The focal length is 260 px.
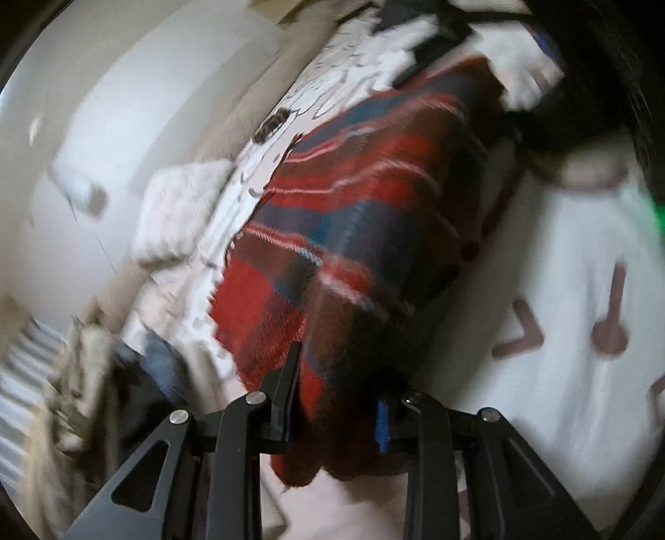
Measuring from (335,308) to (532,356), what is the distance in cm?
9.2

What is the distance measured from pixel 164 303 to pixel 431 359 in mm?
664

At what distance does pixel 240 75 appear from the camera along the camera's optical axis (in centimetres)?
103.3

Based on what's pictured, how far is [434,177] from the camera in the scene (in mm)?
79

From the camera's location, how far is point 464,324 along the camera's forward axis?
11.5 cm

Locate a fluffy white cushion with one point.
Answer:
(182, 212)

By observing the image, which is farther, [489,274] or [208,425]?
[489,274]

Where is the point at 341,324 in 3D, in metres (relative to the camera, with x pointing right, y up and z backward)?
(0.005, -0.015, -0.087)

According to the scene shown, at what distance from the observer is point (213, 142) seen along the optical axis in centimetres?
85.9

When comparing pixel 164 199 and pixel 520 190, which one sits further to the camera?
pixel 164 199

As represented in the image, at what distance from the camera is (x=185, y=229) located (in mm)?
682

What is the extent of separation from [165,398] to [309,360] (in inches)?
5.67

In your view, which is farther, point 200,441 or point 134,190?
point 134,190

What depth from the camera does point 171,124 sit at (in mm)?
930

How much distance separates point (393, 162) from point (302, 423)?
0.10 m

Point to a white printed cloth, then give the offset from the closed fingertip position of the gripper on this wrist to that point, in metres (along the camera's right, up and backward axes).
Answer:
(332,79), offset (0.011, 0.568, -0.382)

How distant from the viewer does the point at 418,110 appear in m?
0.08

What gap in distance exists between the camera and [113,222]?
899mm

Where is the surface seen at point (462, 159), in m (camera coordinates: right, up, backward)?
(0.058, 0.053, -0.090)
